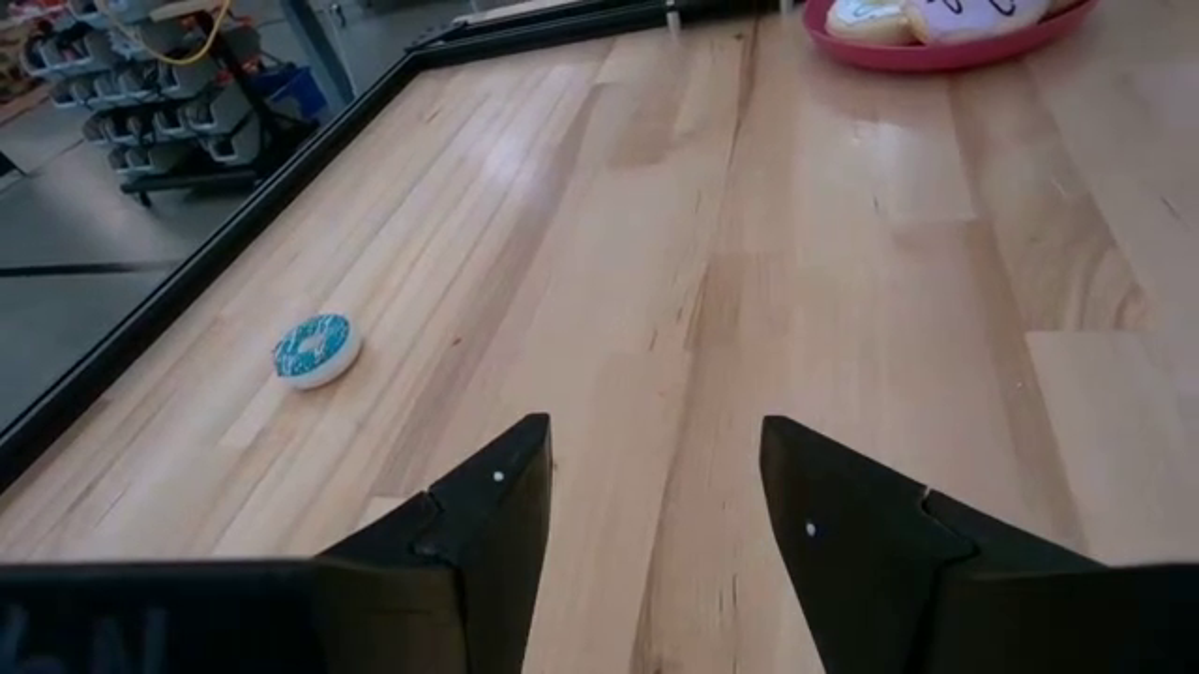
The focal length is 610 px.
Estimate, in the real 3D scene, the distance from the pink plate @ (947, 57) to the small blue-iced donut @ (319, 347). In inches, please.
About 16.8 inches apart.
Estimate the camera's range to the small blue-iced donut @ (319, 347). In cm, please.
Approximately 33.6 centimetres.
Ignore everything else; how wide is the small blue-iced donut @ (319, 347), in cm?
Somewhere near 4.6 centimetres.
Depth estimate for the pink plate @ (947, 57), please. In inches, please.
Its depth is about 15.3 inches.
